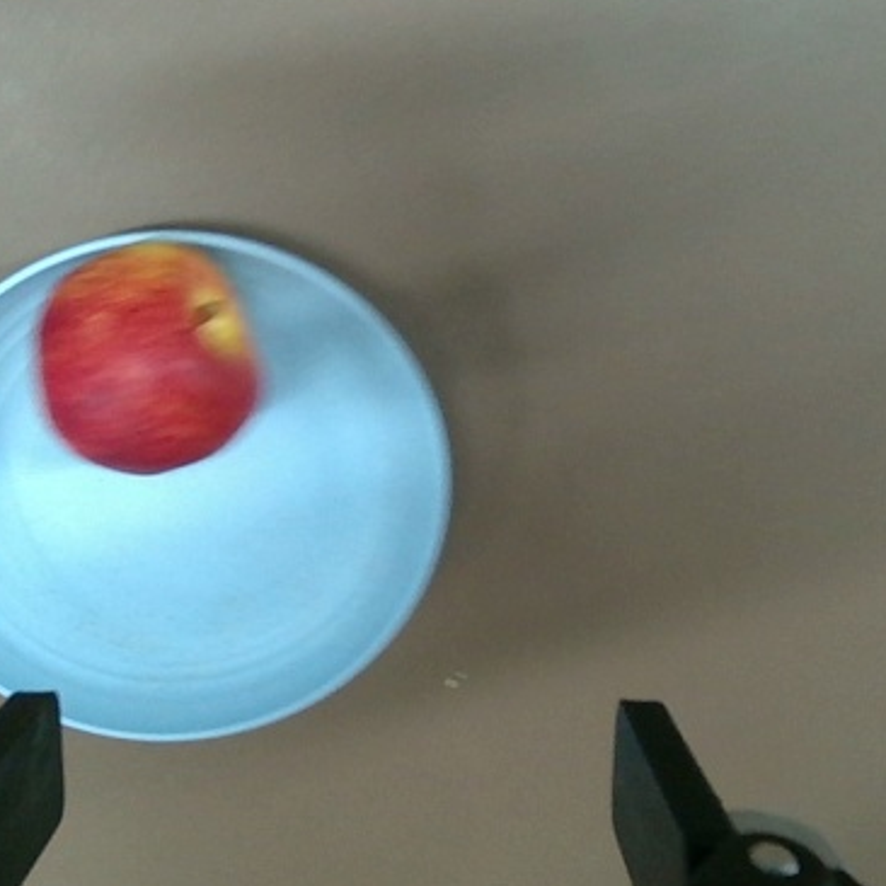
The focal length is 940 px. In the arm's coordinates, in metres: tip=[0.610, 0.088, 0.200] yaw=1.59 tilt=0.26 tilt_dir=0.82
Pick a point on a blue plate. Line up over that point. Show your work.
Blue plate: at (194, 601)
Spot straight below the gripper: (272, 429)
Offset right in the picture ≈ -0.034 m
Offset up in the picture ≈ -0.069 m
Picture right, in the arm's axes = (cos(yaw), sin(yaw)) = (cos(1.59), sin(1.59)) = (-0.019, 1.000)
Picture up, in the arm's axes = (-sin(yaw), cos(yaw)) = (-1.000, -0.019)
Move = offset right * picture right + offset up * picture up = -0.034 * (-0.019, 1.000) + (-0.069) * (-1.000, -0.019) = (0.070, -0.033) m
Target = tip + move = (0.610, 0.088) + (0.070, -0.033) = (0.680, 0.055) m
Distance to move = sqrt(0.070^2 + (-0.033)^2) = 0.077 m
Lined up to begin with (within 0.02 m)? 0.077 >= 0.02, so no
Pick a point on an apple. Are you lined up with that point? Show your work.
Apple: at (146, 354)
Spot straight below the gripper: (272, 429)
Offset right in the picture ≈ -0.039 m
Offset up in the picture ≈ 0.043 m
Picture right, in the arm's axes = (cos(yaw), sin(yaw)) = (cos(1.59), sin(1.59)) = (-0.019, 1.000)
Picture up, in the arm's axes = (-sin(yaw), cos(yaw)) = (-1.000, -0.019)
Move = offset right * picture right + offset up * picture up = -0.039 * (-0.019, 1.000) + 0.043 * (-1.000, -0.019) = (-0.042, -0.040) m
Target = tip + move = (0.610, 0.088) + (-0.042, -0.040) = (0.568, 0.048) m
Distance to move = sqrt((-0.042)^2 + (-0.040)^2) = 0.058 m
Lined up (within 0.02 m)? 0.058 >= 0.02, so no
